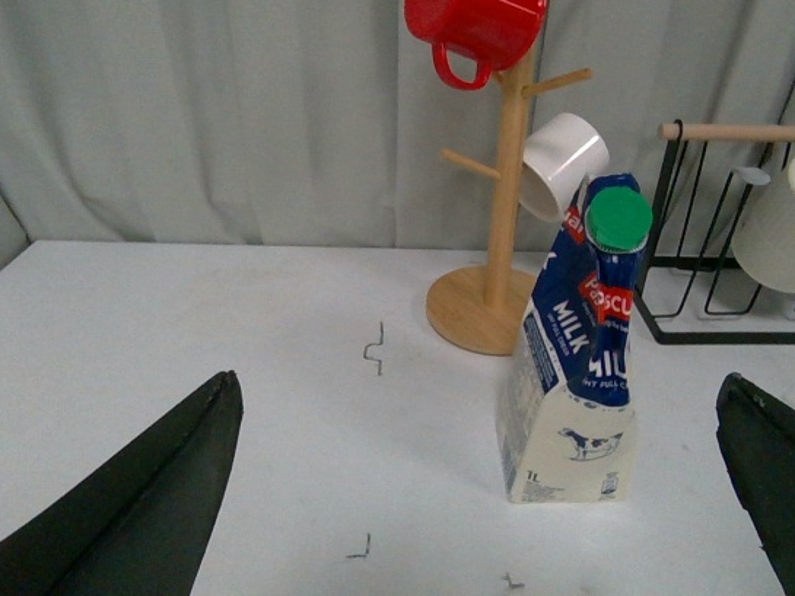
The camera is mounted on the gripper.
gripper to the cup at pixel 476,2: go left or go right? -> Right.
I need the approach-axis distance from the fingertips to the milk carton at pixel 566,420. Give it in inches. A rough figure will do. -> 6 inches.
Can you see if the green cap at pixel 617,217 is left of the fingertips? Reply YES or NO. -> NO.
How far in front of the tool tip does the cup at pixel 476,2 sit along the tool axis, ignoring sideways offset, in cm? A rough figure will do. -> 31 centimeters.
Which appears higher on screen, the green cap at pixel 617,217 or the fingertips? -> The green cap at pixel 617,217.
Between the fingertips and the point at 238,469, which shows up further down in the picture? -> The point at 238,469.
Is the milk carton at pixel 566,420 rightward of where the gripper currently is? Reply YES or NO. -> YES.
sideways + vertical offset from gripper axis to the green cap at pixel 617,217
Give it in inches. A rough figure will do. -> 3 inches right, 2 inches down.
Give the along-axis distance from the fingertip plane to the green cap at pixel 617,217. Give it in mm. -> 172 millimeters.
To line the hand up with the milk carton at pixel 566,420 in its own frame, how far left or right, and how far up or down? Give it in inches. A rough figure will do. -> 3 inches right, 7 inches down.
